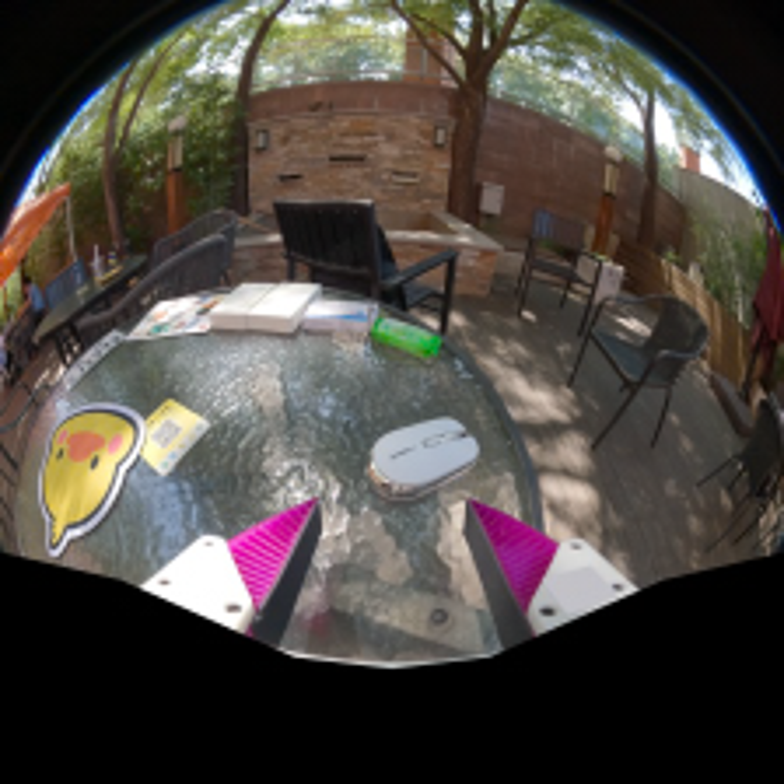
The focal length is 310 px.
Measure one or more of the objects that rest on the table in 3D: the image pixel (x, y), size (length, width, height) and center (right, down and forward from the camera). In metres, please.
- white computer mouse: [414, 460]; [0.092, 0.057, 0.022]; [0.026, 0.058, 0.255] m

